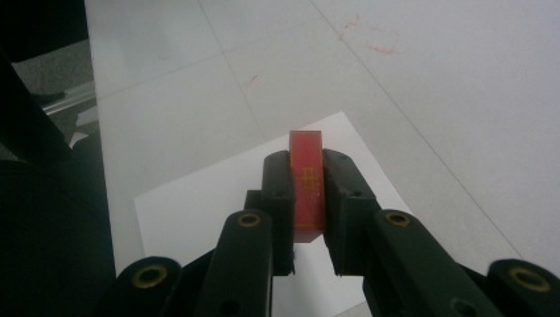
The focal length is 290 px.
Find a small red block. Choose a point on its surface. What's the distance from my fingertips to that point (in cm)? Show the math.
Where the fingertips would meet: at (302, 174), depth: about 11.2 cm
Small red block: at (307, 185), depth: about 9.3 cm
Forward = object depth - fingertip depth = 9.3 - 11.2 = -1.9 cm
Right of the fingertips: about 0.0 cm
Down from the fingertips: about 0.2 cm
Straight-line distance = sqrt(forward^2 + right^2 + down^2) = sqrt((-1.9)^2 + 0.0^2 + 0.2^2) = 1.9 cm
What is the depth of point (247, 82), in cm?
21.7
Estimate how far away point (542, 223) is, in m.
0.150
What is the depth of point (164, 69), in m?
0.232
